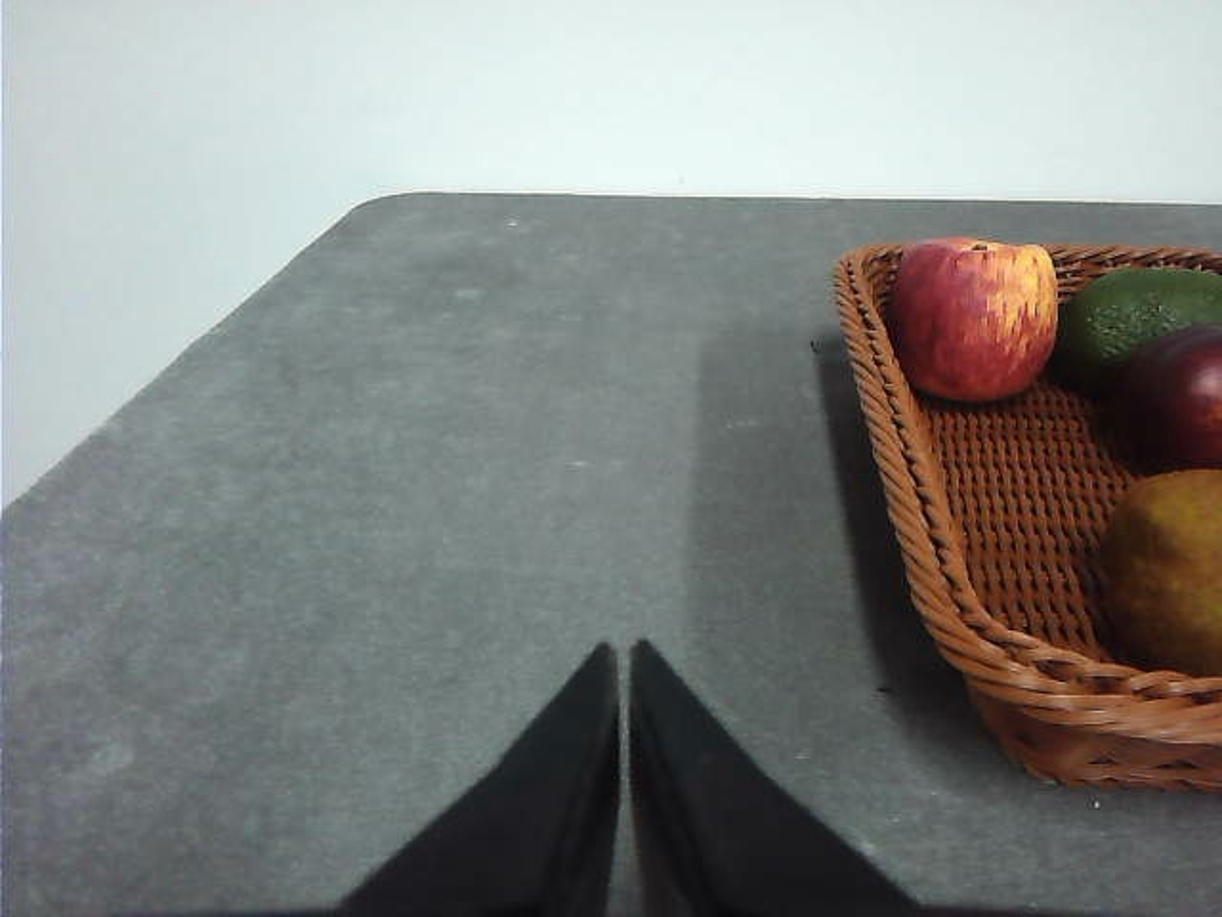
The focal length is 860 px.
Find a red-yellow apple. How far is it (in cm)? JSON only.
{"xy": [974, 300], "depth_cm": 35.6}
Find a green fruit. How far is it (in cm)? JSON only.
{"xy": [1131, 306], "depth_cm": 36.9}
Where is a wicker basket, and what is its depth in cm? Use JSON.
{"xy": [1003, 491], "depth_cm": 33.8}
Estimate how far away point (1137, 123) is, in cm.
65.0
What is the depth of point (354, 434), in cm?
39.3
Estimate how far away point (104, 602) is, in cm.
30.0
